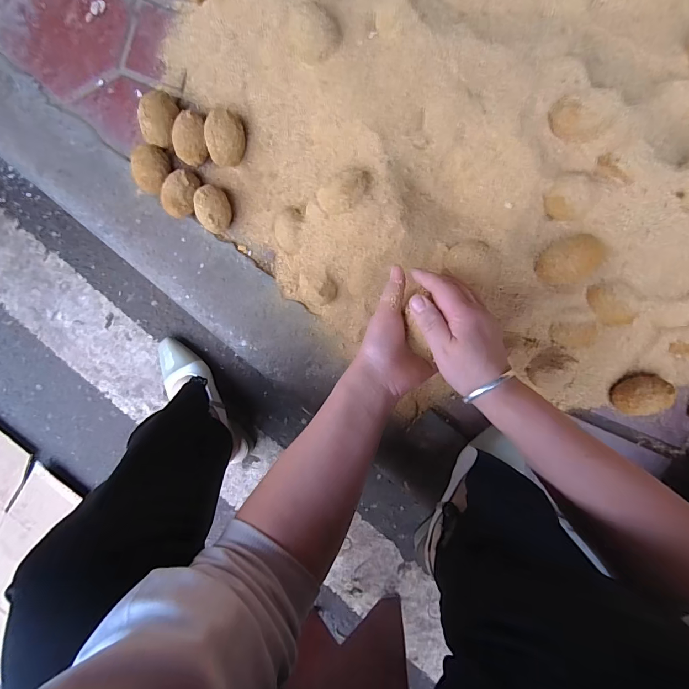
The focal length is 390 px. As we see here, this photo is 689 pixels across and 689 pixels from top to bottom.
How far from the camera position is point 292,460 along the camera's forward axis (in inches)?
12.64

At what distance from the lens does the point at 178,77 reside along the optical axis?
0.545m

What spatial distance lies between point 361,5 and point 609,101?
290 mm

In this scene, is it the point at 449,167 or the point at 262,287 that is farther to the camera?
the point at 262,287

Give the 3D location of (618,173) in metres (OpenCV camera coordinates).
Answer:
(0.286, -0.179, 0.424)

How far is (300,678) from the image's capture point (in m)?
0.594

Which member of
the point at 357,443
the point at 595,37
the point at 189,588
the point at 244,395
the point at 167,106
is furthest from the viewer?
the point at 244,395

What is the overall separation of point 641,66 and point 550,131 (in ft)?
0.427

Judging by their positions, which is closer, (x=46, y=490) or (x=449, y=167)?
(x=449, y=167)

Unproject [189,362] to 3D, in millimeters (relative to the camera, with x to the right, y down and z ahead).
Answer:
(-274, 34, 664)

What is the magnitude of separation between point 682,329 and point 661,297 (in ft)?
0.181

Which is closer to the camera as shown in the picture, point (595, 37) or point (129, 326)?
point (595, 37)

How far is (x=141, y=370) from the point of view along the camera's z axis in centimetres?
69.4

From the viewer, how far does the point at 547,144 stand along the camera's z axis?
17.21 inches

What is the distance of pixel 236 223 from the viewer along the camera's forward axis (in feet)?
1.826

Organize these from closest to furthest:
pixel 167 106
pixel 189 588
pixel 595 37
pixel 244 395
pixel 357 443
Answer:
pixel 189 588 → pixel 357 443 → pixel 595 37 → pixel 167 106 → pixel 244 395

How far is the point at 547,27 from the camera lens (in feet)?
1.513

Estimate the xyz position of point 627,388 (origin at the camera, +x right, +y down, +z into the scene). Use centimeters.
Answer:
(35.6, 5.7, 50.2)

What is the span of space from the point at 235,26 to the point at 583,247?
1.652 feet

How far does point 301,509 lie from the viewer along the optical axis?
0.301 meters

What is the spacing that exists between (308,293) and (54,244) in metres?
0.540

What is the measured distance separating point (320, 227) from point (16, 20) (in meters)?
0.574

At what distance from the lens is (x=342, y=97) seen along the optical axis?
1.491 feet
